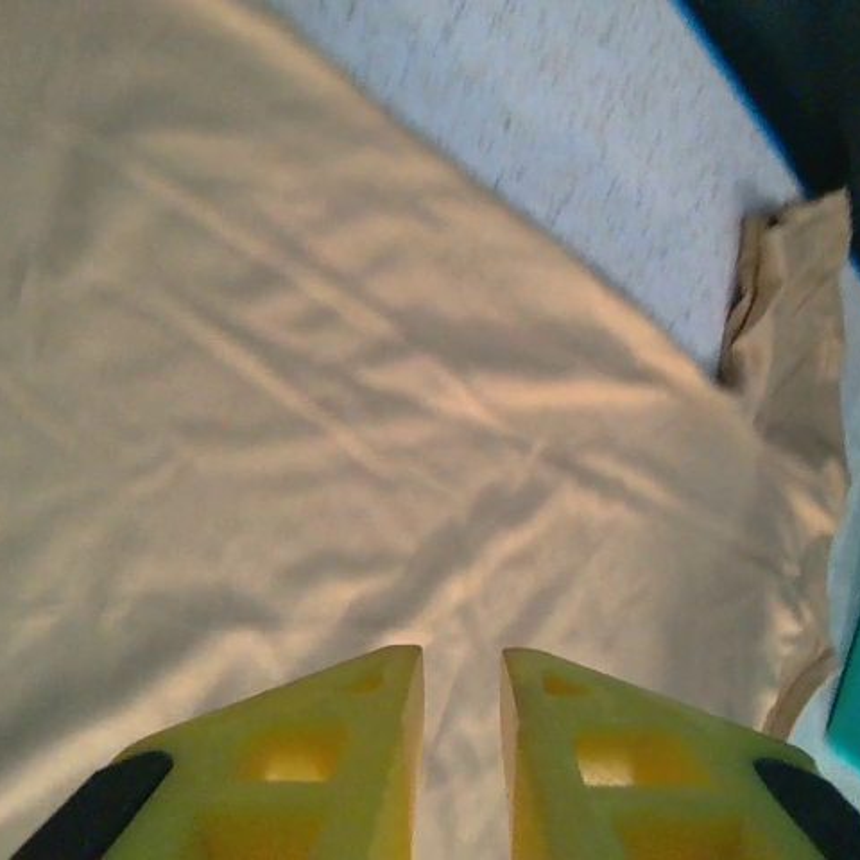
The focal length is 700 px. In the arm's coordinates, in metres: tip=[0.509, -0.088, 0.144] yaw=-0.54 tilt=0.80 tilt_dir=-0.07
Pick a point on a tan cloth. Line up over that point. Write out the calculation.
Tan cloth: pixel (249, 404)
Spot straight below the gripper: (145, 506)
Error right in the image ~ 0.031 m
Error up in the image ~ 0.026 m
Image right, in the arm's axes = (cos(yaw), sin(yaw)) = (cos(-0.54), sin(-0.54)) = (0.858, -0.514)
Image up, in the arm's axes = (-sin(yaw), cos(yaw)) = (0.514, 0.858)
Move = error right * image right + error up * image up = 0.031 * (0.858, -0.514) + 0.026 * (0.514, 0.858) = (0.040, 0.006) m
New position = tip + move = (0.509, -0.088) + (0.040, 0.006) = (0.549, -0.082) m
Distance to move = sqrt(0.040**2 + 0.006**2) = 0.040 m
Lined up to begin with (within 0.02 m)? 0.040 >= 0.02, so no
